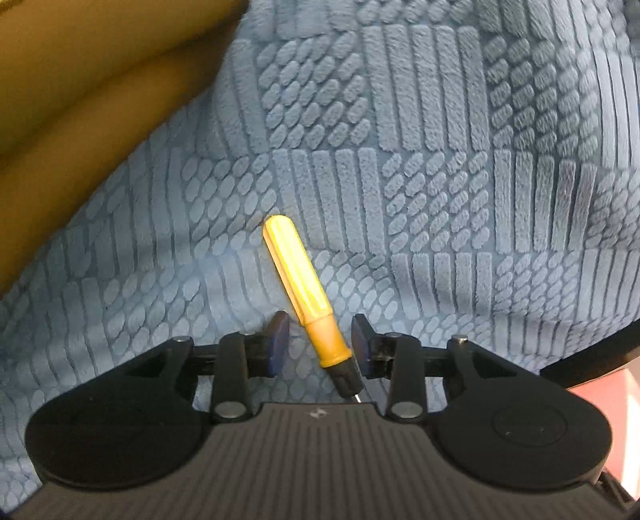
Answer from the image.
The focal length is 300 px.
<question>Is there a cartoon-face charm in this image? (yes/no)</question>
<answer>no</answer>
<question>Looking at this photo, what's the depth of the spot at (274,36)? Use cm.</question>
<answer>approx. 12.3 cm</answer>
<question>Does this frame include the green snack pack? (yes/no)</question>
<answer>no</answer>
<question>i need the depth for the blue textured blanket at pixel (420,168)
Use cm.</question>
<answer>approx. 15.4 cm</answer>
